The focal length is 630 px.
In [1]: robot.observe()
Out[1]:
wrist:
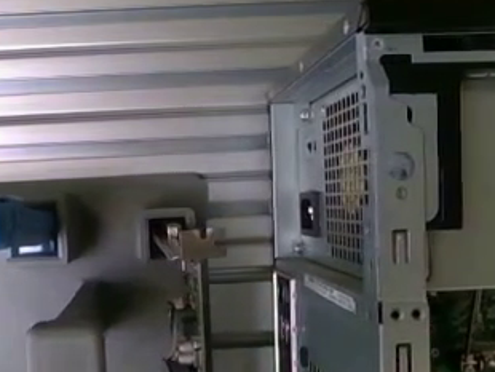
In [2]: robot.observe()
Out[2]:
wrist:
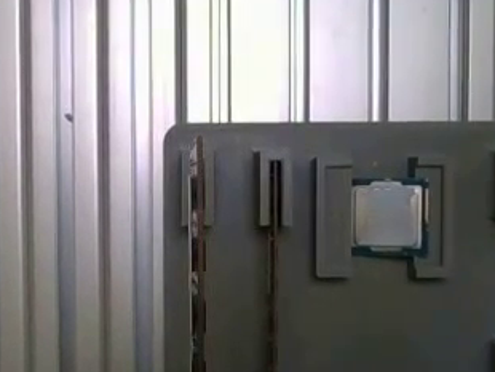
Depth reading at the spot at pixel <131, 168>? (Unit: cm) ~31.4 cm
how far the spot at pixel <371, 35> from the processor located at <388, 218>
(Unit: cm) ~9.1 cm
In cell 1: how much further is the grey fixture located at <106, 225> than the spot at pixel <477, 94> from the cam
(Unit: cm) ~12.5 cm
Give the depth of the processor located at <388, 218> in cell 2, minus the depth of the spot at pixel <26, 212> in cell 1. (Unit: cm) 5.5 cm
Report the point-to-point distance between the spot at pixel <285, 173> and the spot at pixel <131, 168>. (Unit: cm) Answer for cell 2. ~7.6 cm
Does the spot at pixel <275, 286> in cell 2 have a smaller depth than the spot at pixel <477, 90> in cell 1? no
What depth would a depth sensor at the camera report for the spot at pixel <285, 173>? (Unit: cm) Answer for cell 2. ~30.1 cm
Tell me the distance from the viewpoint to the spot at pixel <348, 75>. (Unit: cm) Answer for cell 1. ~28.0 cm
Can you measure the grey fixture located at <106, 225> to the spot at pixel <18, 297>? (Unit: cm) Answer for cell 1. ~6.7 cm
